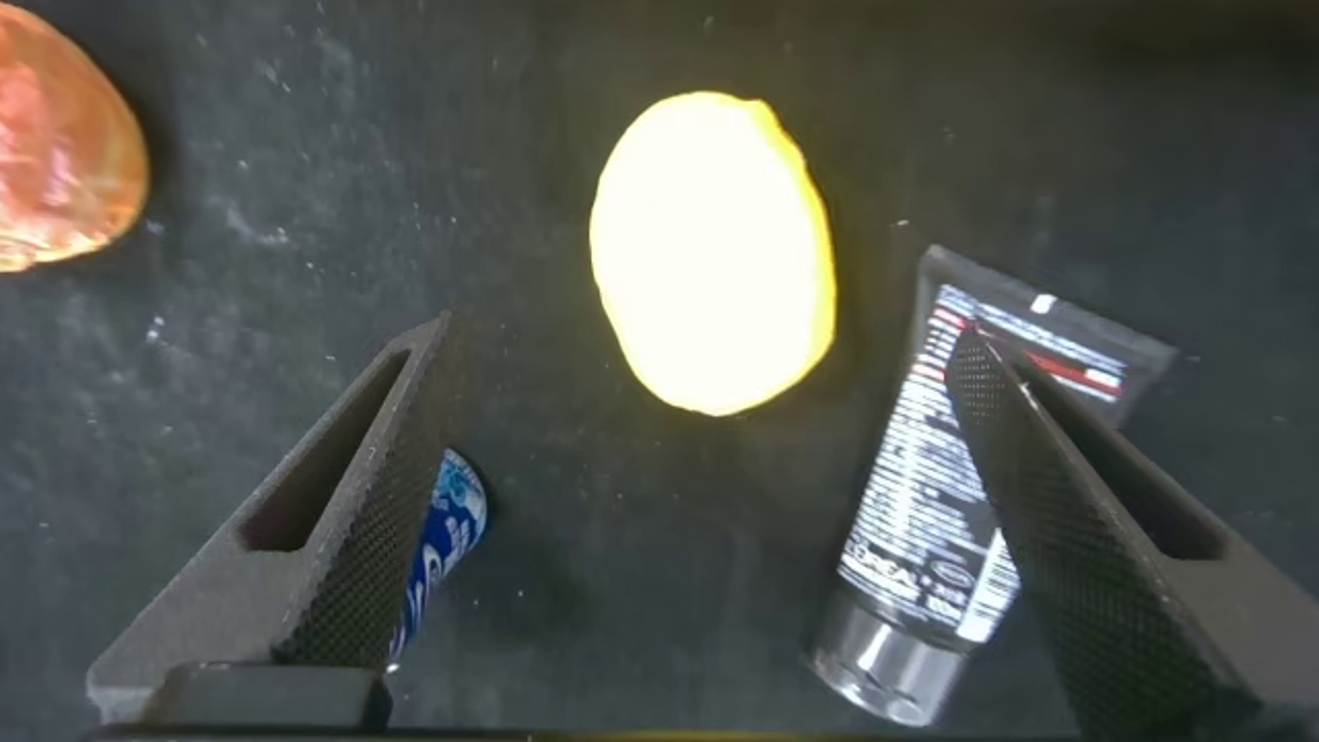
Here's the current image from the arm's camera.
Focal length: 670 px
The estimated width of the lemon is 0.057 meters.
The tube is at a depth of 0.183 meters.
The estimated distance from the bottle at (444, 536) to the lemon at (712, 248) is 0.124 meters.
